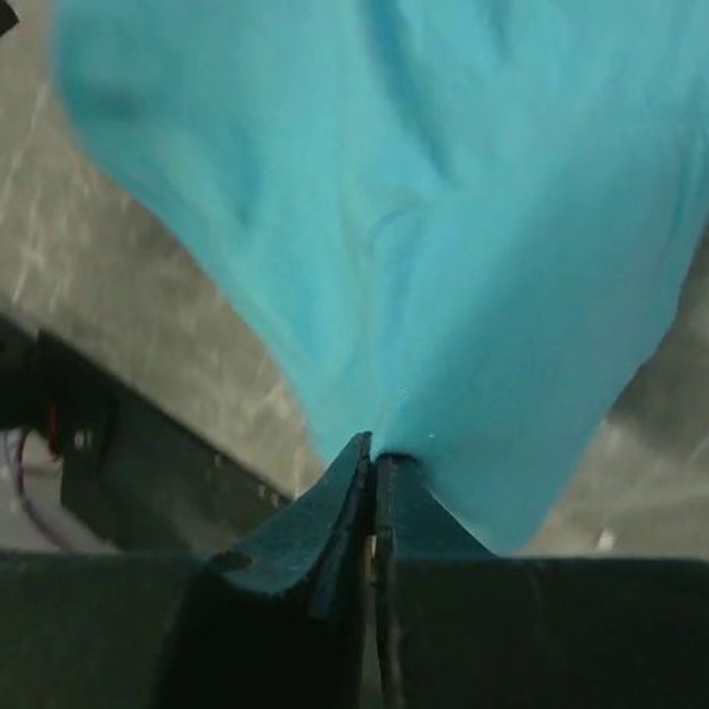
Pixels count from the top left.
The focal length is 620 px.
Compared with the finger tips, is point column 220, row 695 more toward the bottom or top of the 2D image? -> bottom
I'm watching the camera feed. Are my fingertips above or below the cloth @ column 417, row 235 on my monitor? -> below
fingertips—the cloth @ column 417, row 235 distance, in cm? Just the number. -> 14.9
